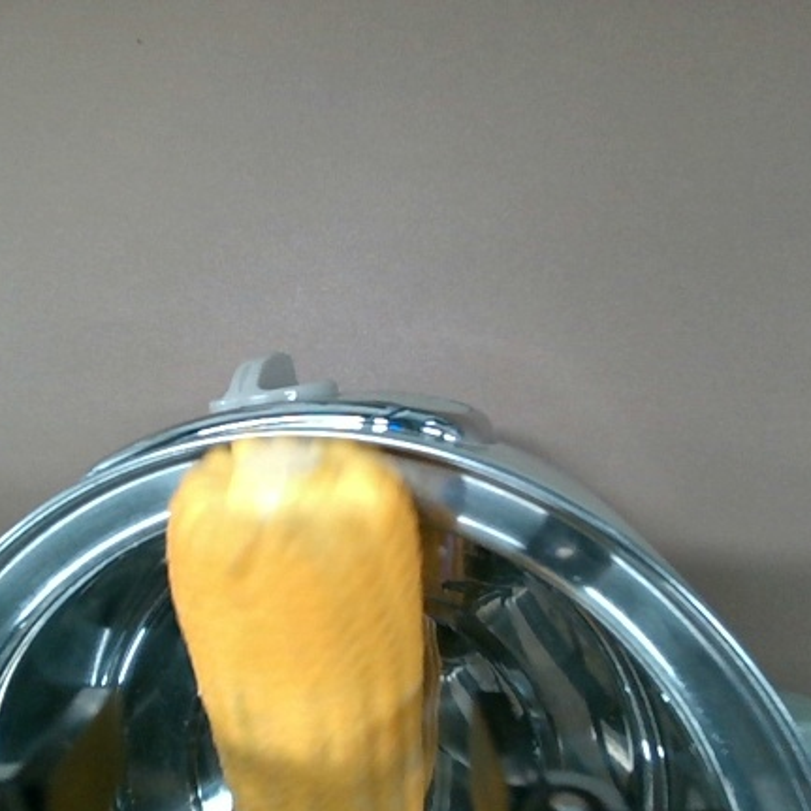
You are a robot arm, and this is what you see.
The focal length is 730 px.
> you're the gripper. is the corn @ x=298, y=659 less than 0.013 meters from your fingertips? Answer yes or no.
no
